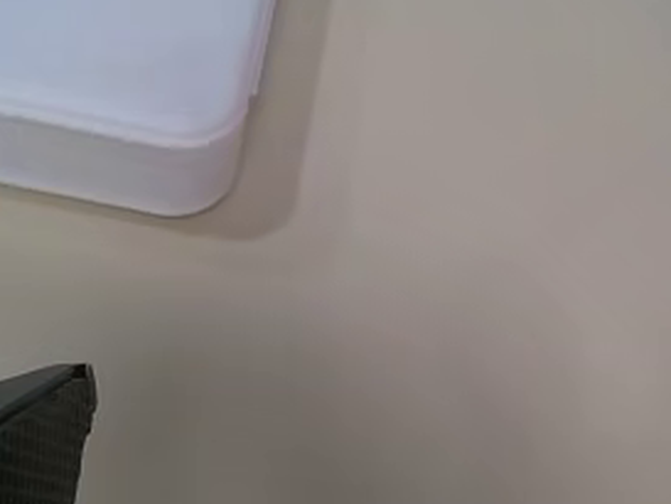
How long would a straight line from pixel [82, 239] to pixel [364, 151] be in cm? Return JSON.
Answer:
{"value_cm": 7.7}
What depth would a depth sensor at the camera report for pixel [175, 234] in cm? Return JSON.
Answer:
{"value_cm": 22.3}
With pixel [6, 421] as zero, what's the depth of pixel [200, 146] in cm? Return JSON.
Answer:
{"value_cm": 12.5}
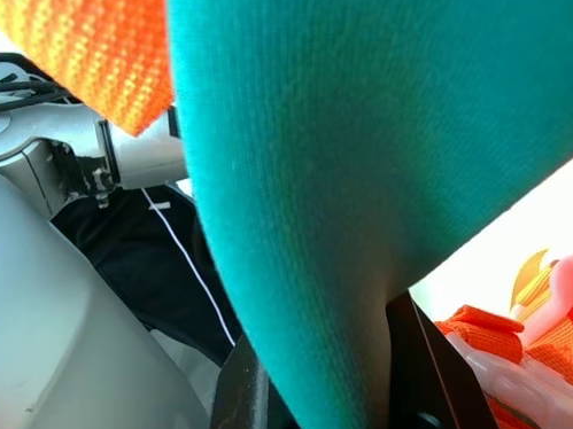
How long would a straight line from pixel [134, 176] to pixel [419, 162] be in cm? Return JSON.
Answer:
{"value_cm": 28.7}
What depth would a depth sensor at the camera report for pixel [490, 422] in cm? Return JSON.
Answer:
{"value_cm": 6.0}
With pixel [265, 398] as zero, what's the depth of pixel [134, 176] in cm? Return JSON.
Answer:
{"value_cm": 25.8}
